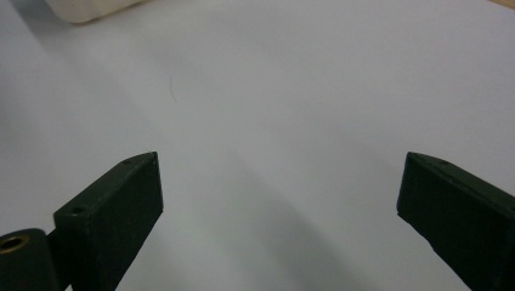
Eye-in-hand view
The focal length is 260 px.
Query: Is pixel (180, 199) farther from the camera than pixel (273, 108), or is it the other way around? Answer in JSON.
Result: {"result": "pixel (273, 108)"}
Query: Camera distance of pixel (328, 17), in m? A rough figure will do. Answer in JSON.
Result: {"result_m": 0.27}
Query: Answer this for the image: pixel (201, 235) closer to the camera than pixel (179, 167)? Answer in JSON.
Result: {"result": true}
Query: what is distance between pixel (201, 235) and pixel (179, 167)
Answer in m. A rough figure will do. Answer in JSON.
Result: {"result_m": 0.05}
Query: Tell me if pixel (199, 268) is nearer to the camera than 0.3m. Answer in JSON.
Result: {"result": true}
Query: How far does pixel (327, 249) lie from the point of view of this shot, in m? A rough figure will do. Answer in JSON.
Result: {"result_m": 0.14}
Query: Measure pixel (199, 268) to pixel (328, 17), straight line. Answer in m. A rough figure will do. Answer in JSON.
Result: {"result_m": 0.26}
